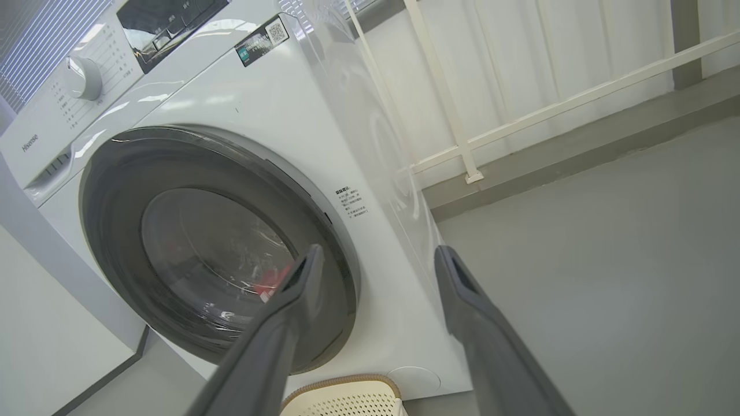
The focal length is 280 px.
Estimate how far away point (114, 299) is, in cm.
172.2
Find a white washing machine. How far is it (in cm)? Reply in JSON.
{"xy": [201, 151], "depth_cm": 34.2}
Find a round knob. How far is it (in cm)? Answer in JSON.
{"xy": [83, 80], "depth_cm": 35.8}
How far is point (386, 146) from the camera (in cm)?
58.3
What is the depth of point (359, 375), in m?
0.575
